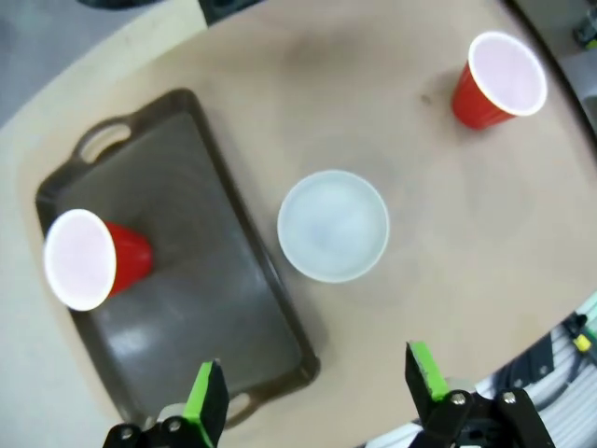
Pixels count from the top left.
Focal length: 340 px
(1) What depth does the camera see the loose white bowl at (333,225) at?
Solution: 15.1 inches
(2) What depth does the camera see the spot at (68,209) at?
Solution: 15.9 inches
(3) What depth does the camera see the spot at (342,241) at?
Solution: 15.1 inches
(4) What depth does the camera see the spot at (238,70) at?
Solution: 15.7 inches
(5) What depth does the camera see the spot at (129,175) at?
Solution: 15.7 inches
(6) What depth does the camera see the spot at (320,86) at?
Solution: 15.4 inches
